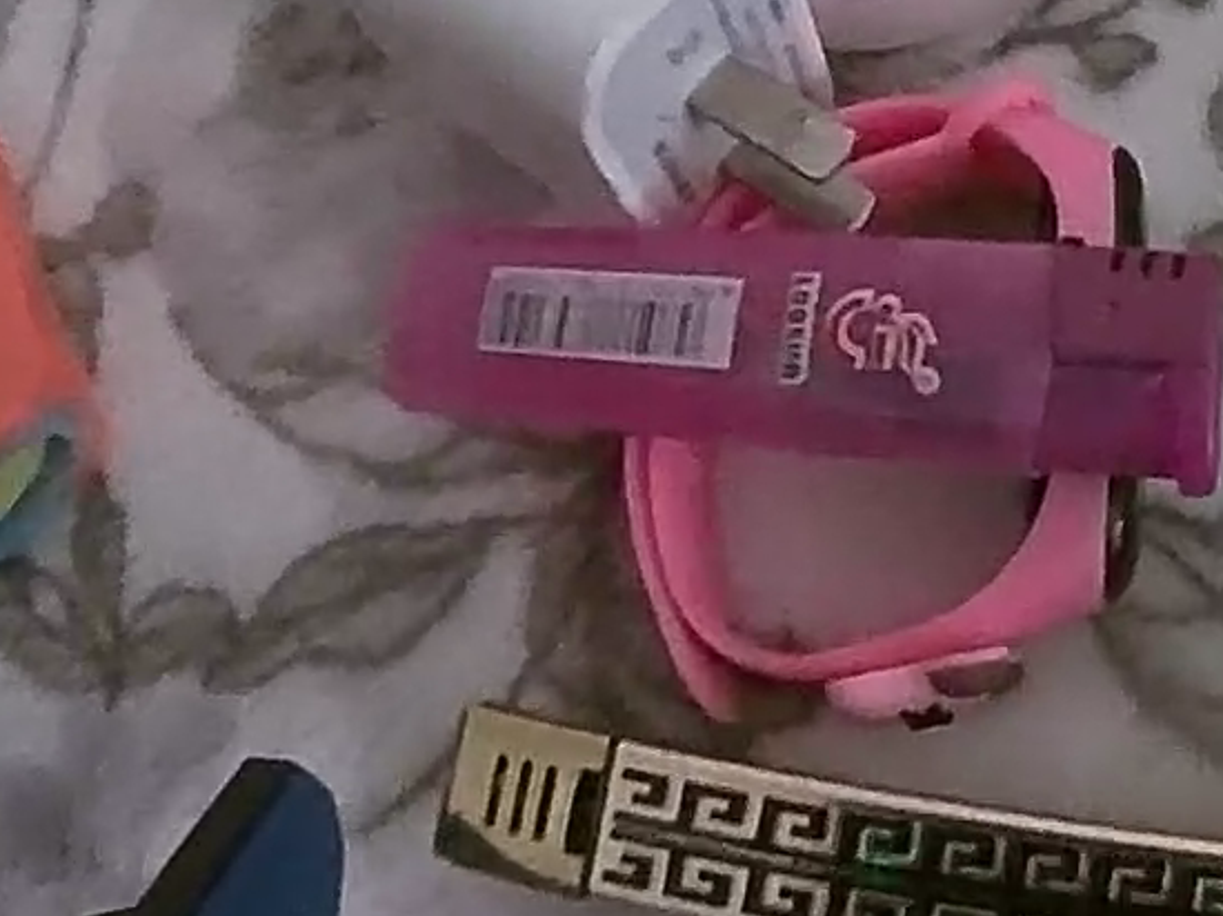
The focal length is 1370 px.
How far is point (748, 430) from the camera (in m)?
0.122
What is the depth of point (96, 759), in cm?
14.9
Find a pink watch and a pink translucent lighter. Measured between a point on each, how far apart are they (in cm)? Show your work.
Pink watch: pixel (923, 145), depth ~ 13.3 cm
Pink translucent lighter: pixel (997, 356), depth ~ 11.1 cm
Gap across the image ~ 2.2 cm
Depth gap = 13.3 - 11.1 = 2.2 cm
Distance = sqrt(gap across the image**2 + depth gap**2) = sqrt(2.2**2 + 2.2**2) = 3.1 cm
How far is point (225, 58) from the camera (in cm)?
17.2
